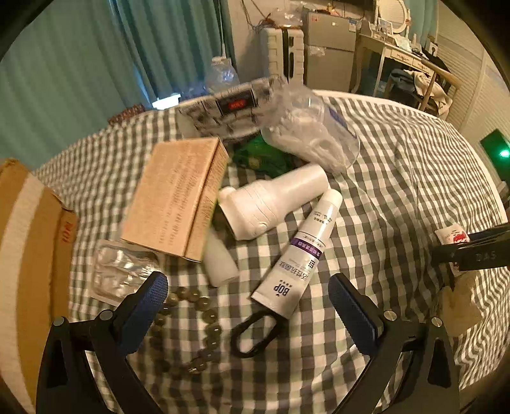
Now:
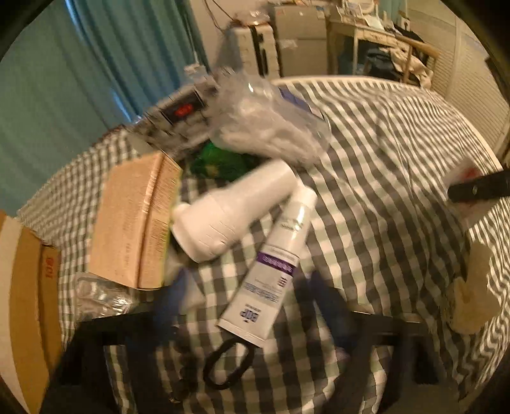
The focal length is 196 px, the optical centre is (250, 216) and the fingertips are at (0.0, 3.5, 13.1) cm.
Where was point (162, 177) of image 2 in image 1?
[215, 160]
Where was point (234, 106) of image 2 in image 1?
[286, 111]
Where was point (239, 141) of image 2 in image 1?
[287, 142]
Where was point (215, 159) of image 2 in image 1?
[260, 153]
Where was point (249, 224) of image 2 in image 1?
[286, 214]
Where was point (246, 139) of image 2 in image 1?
[295, 142]
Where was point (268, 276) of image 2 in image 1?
[300, 258]
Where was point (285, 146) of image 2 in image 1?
[323, 154]
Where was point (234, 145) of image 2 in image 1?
[282, 144]
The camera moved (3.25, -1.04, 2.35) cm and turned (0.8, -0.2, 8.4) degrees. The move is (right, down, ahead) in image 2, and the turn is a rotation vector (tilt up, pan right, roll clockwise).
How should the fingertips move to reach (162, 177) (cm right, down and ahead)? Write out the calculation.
Match in image 1: (215, 160)
Lens distortion: too large to triangulate
Depth by eye: about 13.6 cm
Right of the camera: about -6.7 cm
Down from the camera: about -2.9 cm
From the fingertips = (right, down, depth) - fingertips = (-6.7, -2.9, 13.6) - (0.0, 3.5, 13.1) = (-6.7, -6.4, 0.5) cm
Between the fingers? no
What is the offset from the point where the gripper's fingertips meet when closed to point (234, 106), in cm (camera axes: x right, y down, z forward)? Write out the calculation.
Match in image 1: (286, 111)
Lens distortion: too large to triangulate
Depth by eye: about 13.6 cm
Right of the camera: about -1.3 cm
Down from the camera: about -8.7 cm
From the fingertips = (right, down, depth) - fingertips = (-1.3, -8.7, 13.6) - (0.0, 3.5, 13.1) = (-1.3, -12.2, 0.5) cm
Between the fingers? no
